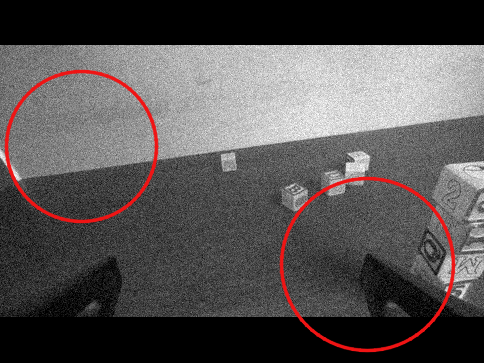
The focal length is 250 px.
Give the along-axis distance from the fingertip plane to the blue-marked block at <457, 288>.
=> Roughly 6.9 cm
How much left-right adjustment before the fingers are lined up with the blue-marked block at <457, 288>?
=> Right by 17.6 cm
